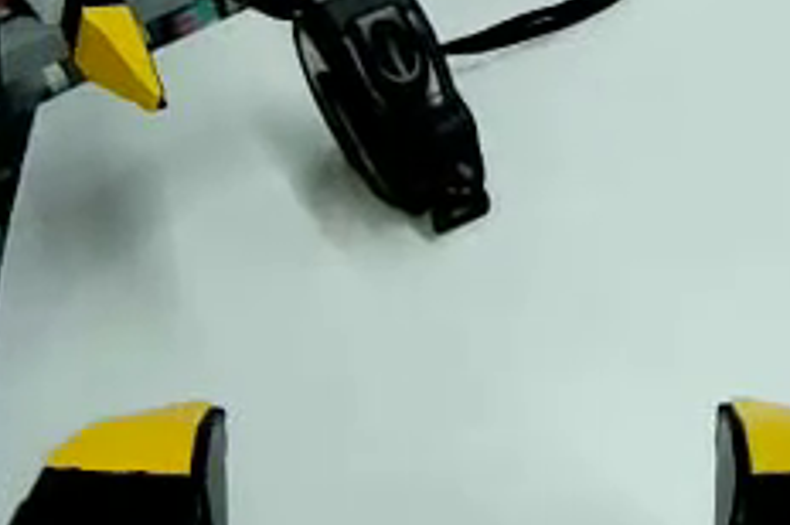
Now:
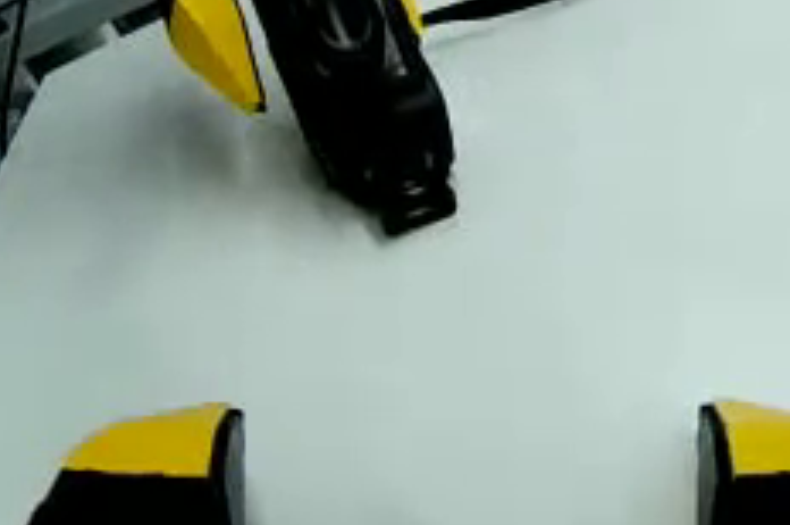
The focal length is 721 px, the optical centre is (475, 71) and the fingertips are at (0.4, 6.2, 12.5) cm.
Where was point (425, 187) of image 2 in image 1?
[466, 191]
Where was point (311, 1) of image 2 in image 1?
[371, 42]
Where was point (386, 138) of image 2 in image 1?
[430, 157]
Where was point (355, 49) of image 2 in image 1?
[410, 82]
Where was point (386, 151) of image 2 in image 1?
[431, 167]
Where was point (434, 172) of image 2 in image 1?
[471, 181]
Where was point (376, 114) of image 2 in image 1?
[422, 136]
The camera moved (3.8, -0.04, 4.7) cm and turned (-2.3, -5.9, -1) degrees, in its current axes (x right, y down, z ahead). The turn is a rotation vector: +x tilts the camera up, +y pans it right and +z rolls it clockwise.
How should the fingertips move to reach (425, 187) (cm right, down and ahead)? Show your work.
Same point in image 1: (466, 191)
Lens distortion: small
Without the rotation = (466, 191) rotated by (2.3, 5.9, 1) degrees = (538, 162)
Shift in x = 538 - 425 = 113 px
Pixels from centre = 538 - 475 = 63 px
Depth = (focal length * move right - pixels from centre * move ahead) / shift = (721 * 3.8 - 63 * 4.7) / 113 = (2739.8 - 296.1) / 113 = 2443.7 / 113 = 21.6 cm
Right of the camera = (x - centre x) * depth / focal length = (425 - 475) * 21.6 / 721 = -1.5 cm
Down from the camera = (y - centre y) * depth / focal length = (187 - 71) * 21.6 / 721 = 3.5 cm
From the fingertips = (right, down, depth) - fingertips = (-1.5, 3.5, 21.6) - (0.4, 6.2, 12.5) = (-1.9, -2.7, 9.1) cm
Between the fingers? no
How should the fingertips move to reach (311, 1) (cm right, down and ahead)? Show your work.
Same point in image 1: (371, 42)
Lens distortion: small
Without the rotation = (371, 42) rotated by (2.3, 5.9, 1) degrees = (447, 12)
Shift in x = 447 - 311 = 136 px
Pixels from centre = 447 - 475 = -28 px
Depth = (focal length * move right - pixels from centre * move ahead) / shift = (721 * 3.8 - (-28) * 4.7) / 136 = (2739.8 - (-131.6)) / 136 = 2871.4 / 136 = 21.1 cm
Right of the camera = (x - centre x) * depth / focal length = (311 - 475) * 21.1 / 721 = -4.8 cm
Down from the camera = (y - centre y) * depth / focal length = (1 - 71) * 21.1 / 721 = -2.0 cm
From the fingertips = (right, down, depth) - fingertips = (-4.8, -2.0, 21.1) - (0.4, 6.2, 12.5) = (-5.2, -8.2, 8.6) cm
Between the fingers? no
